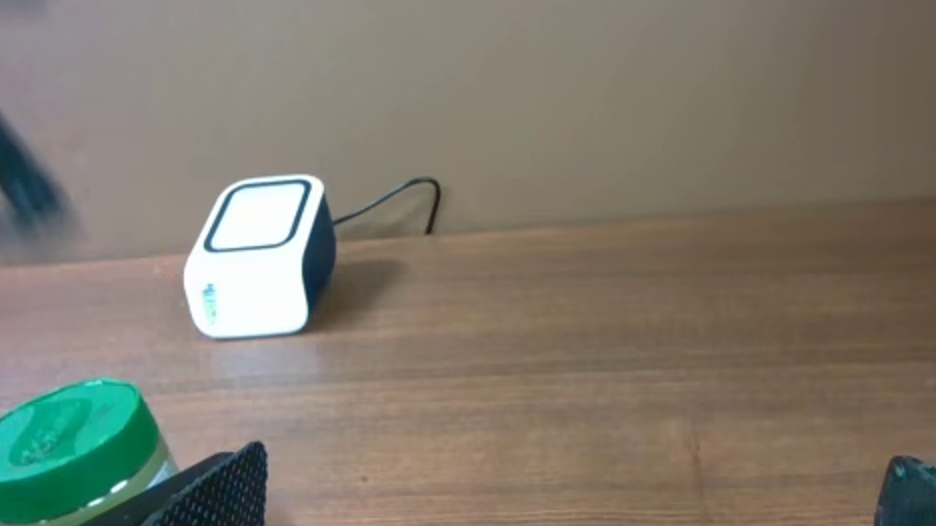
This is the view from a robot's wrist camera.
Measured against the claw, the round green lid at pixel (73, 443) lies left.
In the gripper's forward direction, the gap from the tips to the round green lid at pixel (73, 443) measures 0.135 m.
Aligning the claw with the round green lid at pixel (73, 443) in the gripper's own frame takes 0.205 m to the left and 0.113 m down.
